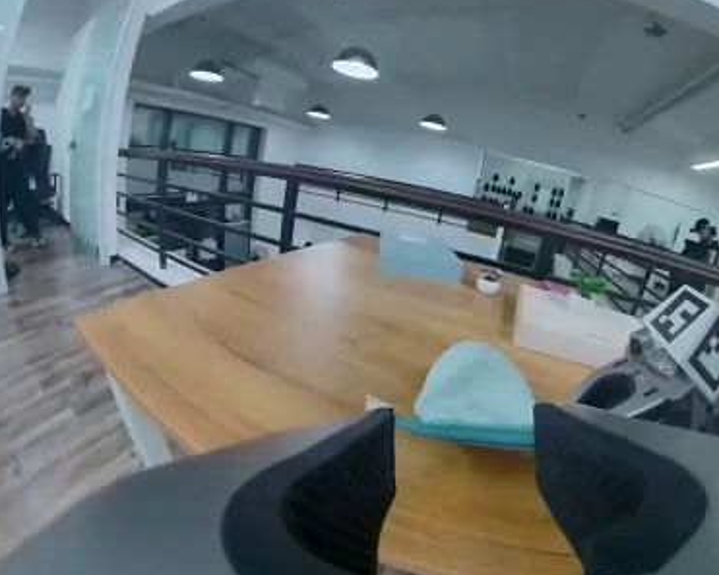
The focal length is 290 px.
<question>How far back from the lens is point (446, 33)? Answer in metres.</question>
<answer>about 3.162 metres</answer>
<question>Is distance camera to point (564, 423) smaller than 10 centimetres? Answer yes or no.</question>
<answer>yes</answer>
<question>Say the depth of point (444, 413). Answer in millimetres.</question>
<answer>about 305 millimetres</answer>
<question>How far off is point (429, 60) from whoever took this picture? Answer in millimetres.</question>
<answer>about 4123 millimetres</answer>
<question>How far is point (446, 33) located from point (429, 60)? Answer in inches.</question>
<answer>about 39.7 inches</answer>
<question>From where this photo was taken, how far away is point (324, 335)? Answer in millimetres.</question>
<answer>about 504 millimetres</answer>
